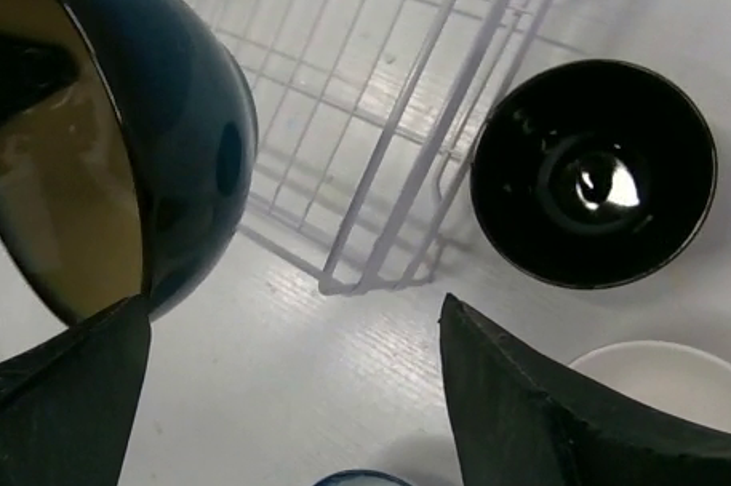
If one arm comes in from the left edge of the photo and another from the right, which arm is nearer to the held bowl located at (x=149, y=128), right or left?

left

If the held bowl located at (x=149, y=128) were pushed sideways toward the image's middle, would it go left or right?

right

